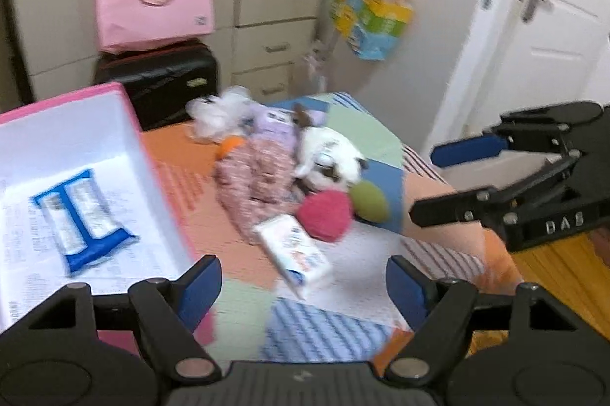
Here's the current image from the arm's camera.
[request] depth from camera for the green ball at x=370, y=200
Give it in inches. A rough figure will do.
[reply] 16 inches
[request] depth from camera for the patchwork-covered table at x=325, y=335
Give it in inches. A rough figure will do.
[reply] 12 inches
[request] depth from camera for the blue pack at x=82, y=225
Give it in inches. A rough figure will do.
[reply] 13 inches
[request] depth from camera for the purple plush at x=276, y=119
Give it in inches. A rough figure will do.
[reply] 19 inches
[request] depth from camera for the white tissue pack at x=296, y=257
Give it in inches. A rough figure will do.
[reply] 14 inches
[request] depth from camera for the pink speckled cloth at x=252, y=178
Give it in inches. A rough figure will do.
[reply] 16 inches
